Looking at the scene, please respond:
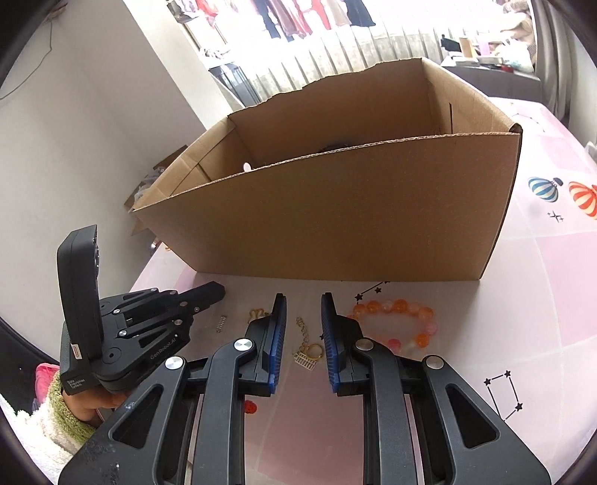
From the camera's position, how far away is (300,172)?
93 millimetres

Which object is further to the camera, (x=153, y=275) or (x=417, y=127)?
(x=153, y=275)

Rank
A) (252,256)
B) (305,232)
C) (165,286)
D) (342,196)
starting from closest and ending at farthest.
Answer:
(342,196) < (305,232) < (252,256) < (165,286)

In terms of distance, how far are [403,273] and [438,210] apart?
0.191ft

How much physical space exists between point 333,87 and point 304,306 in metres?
0.238

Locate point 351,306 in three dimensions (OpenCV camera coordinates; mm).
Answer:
(33, 43, 148)

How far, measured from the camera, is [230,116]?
27.6 centimetres

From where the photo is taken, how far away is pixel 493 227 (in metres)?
0.083

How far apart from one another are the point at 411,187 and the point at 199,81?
117.7 centimetres

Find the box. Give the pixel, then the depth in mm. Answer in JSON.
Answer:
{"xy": [336, 209], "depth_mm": 106}

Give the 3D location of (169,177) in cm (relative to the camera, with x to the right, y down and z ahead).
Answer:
(-13.8, -6.8, 20.2)

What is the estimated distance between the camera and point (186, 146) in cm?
95.9

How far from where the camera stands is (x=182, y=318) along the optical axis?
136 mm

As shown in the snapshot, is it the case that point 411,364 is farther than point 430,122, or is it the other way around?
point 430,122

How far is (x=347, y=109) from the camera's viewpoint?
0.782ft

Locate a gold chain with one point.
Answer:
(306,338)

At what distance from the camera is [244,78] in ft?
4.027

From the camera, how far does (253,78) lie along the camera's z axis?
1769mm

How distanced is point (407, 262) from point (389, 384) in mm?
84
